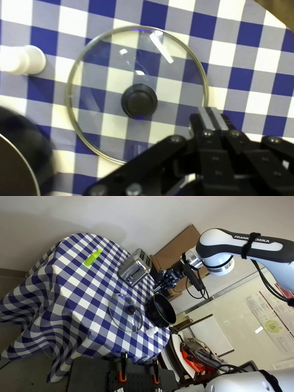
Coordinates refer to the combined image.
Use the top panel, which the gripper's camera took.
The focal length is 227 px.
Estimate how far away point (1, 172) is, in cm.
40.6
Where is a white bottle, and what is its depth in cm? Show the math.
Pixel: (25, 60)
Edges: (20, 46), (22, 74)
Span in pixels = √((22 - 20)² + (74 - 46)²) = 28 px
True span ≈ 4.4 cm
Distance from the camera = focal length × true span / span in pixels = 227 × 4.4 / 28 = 35.7 cm
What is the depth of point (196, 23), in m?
0.394
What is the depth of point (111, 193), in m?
0.083
